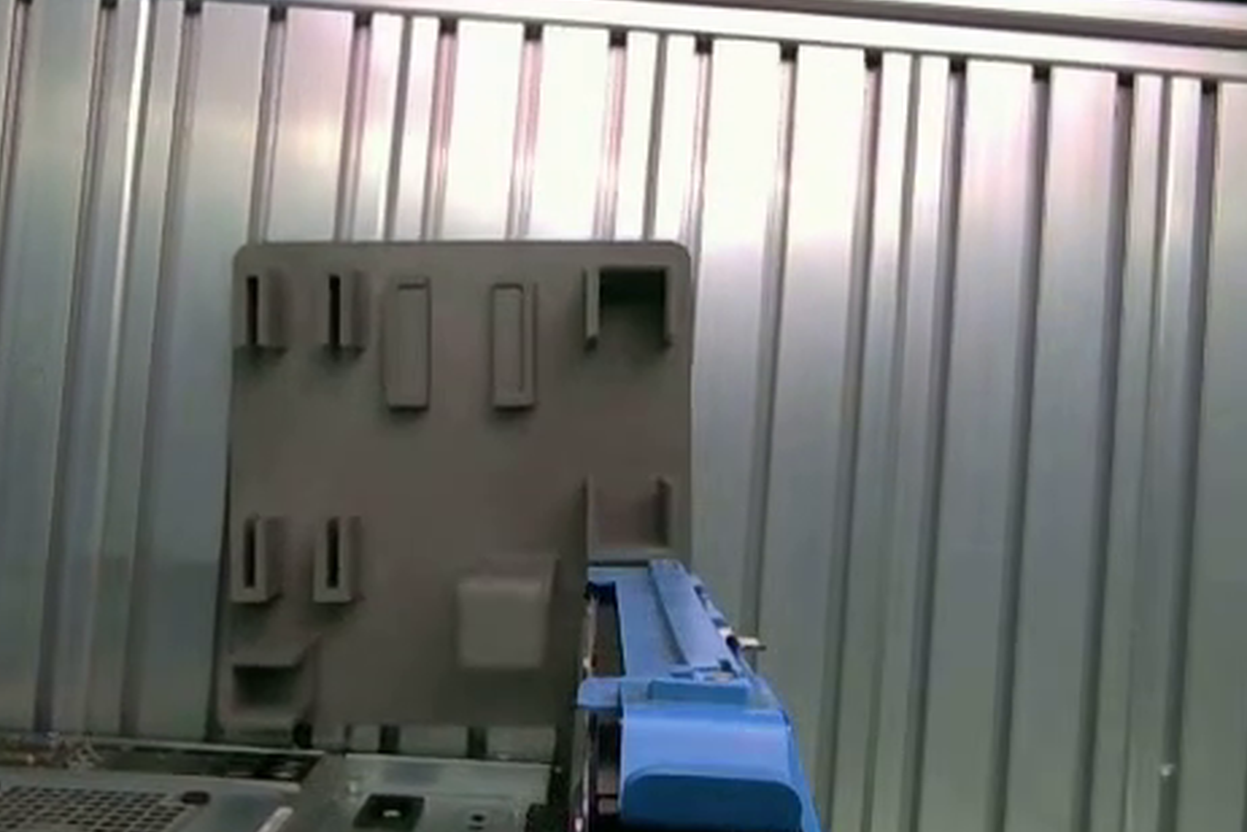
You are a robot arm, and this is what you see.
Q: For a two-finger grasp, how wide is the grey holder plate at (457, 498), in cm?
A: 20.6 cm.
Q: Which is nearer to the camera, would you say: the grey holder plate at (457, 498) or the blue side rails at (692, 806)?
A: The blue side rails.
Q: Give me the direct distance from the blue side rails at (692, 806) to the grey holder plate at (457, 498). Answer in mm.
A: 379 mm.
